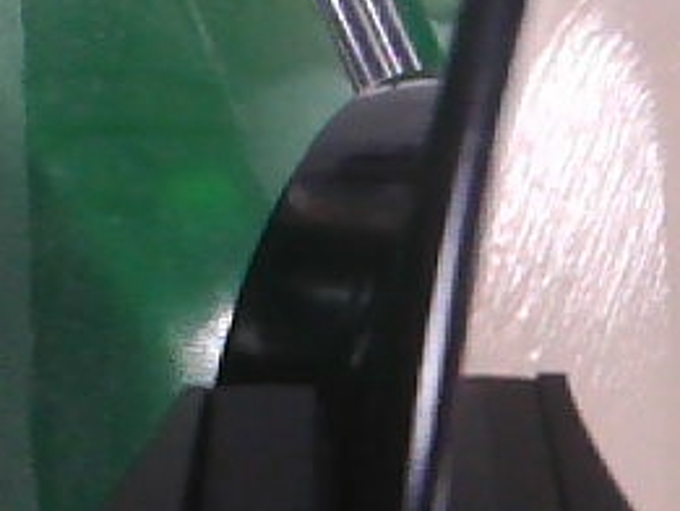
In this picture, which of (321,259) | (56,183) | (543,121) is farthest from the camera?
(56,183)

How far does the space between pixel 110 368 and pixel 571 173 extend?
0.769 ft

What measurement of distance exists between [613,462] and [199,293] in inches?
9.55

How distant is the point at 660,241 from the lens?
20.5 centimetres

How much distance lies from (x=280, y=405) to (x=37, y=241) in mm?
282

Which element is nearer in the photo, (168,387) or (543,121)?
(543,121)

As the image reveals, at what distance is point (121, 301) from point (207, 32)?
132 millimetres

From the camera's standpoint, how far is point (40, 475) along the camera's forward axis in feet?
1.153

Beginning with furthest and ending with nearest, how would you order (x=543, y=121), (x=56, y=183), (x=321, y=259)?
(x=56, y=183)
(x=543, y=121)
(x=321, y=259)

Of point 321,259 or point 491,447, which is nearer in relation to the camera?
point 491,447

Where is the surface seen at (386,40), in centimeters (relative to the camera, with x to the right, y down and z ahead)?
(2.3, -10.3, 60.8)

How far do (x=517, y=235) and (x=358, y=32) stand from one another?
43.3 centimetres

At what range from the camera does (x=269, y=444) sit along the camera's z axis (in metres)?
0.099

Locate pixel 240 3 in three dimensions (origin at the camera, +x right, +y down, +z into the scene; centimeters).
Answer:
(-4.0, -10.1, 51.1)

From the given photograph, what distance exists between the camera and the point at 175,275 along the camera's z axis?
42.3 centimetres

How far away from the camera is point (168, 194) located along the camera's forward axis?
0.432 metres

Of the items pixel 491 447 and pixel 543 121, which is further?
pixel 543 121

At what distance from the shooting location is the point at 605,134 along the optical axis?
0.604 feet

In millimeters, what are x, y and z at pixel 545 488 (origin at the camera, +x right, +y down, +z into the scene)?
(15, 17, 94)

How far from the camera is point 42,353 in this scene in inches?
14.29

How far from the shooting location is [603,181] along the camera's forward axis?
18.6 centimetres

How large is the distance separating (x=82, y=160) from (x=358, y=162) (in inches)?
10.84

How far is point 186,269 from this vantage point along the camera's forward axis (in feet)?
1.403
